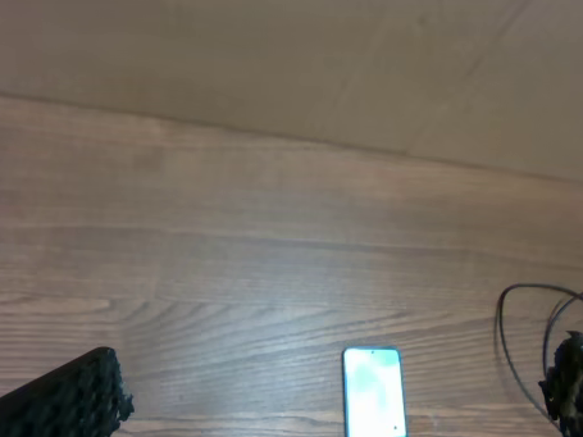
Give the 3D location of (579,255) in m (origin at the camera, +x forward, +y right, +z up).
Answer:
(0.674, 0.497, -0.064)

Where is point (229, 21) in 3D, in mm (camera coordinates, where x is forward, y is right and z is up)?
(454, -65, 211)

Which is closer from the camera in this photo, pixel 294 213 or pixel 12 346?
pixel 12 346

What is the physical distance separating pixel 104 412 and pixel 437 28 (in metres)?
0.489

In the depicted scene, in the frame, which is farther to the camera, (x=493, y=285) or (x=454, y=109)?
(x=493, y=285)

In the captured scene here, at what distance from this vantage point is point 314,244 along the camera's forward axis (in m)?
0.568

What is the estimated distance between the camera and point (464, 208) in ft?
2.149

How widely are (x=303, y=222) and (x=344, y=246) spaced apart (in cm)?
6.6

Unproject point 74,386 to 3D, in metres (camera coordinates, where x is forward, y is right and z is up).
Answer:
(0.079, -0.040, -0.031)

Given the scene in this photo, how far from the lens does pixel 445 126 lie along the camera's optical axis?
0.603 metres

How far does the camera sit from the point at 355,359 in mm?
507

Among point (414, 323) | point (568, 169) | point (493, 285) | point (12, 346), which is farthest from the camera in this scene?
point (568, 169)

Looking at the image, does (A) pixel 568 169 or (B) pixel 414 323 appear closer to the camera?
(B) pixel 414 323

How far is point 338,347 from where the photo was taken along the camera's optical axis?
516 millimetres

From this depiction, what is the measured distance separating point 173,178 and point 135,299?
0.534 ft

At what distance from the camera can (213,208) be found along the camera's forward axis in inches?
21.86

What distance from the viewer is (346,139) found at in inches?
24.87

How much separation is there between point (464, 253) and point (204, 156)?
41.0cm

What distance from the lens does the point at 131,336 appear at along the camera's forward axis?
1.545 ft

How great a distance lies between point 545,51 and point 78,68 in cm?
56.0

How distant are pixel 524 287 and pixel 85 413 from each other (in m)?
0.676

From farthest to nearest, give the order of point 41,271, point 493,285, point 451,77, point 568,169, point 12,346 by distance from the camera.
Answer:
point 568,169
point 493,285
point 451,77
point 41,271
point 12,346

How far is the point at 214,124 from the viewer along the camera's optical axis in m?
0.603
